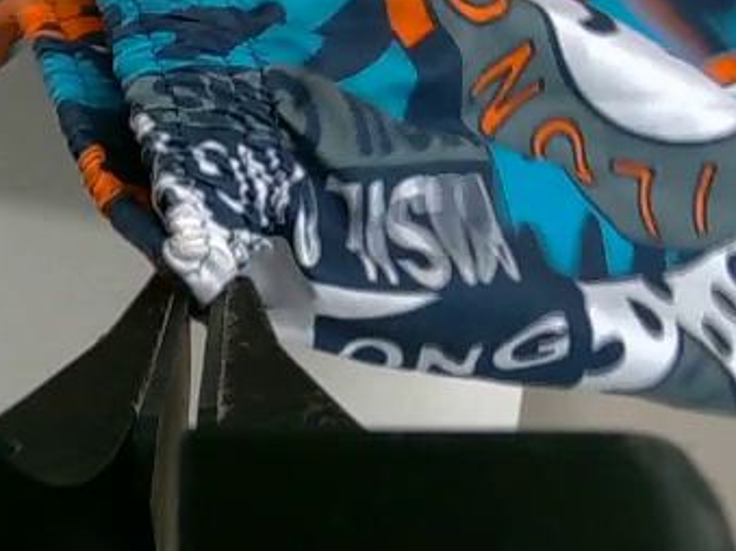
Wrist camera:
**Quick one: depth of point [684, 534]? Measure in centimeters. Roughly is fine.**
3 cm

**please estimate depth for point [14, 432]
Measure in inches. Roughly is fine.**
3 in

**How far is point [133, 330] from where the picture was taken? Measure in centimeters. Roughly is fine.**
11 cm

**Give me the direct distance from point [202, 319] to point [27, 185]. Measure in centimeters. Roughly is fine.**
40 cm

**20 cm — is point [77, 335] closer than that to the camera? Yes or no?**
No

